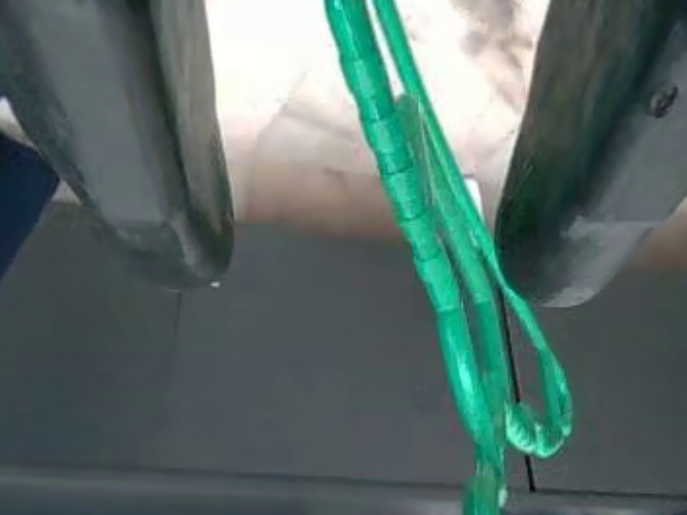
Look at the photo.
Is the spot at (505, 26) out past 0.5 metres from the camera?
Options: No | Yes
Yes
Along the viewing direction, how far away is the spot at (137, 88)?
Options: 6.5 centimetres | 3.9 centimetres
6.5 centimetres
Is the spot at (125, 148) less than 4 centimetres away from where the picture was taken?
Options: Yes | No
No
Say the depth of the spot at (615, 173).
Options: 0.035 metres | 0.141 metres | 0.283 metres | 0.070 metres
0.070 metres
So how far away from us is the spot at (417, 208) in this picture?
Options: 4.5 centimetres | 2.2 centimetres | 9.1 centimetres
9.1 centimetres
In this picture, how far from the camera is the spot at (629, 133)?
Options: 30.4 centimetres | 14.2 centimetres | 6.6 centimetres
6.6 centimetres
